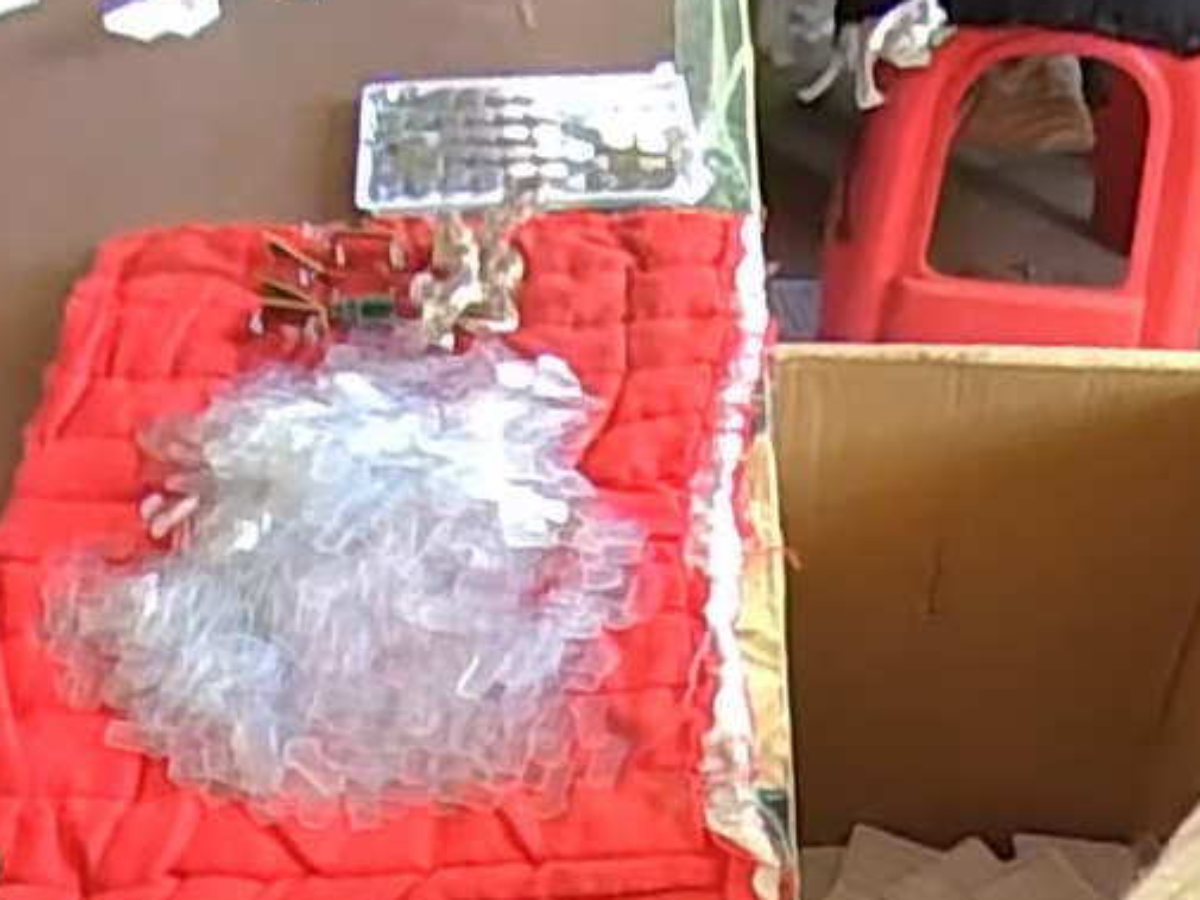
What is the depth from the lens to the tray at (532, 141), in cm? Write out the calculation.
Edge pixels: (354, 152), (699, 138)
Physical size parallel to the image plane ≈ 13.5 cm
Size in the image = √((699 − 354)² + (152 − 138)²) = 345 px
Focal length ≈ 1600 px
Distance from the camera = focal length × physical size ÷ size in the image = 1600 × 13.5 ÷ 345 = 62.6 cm
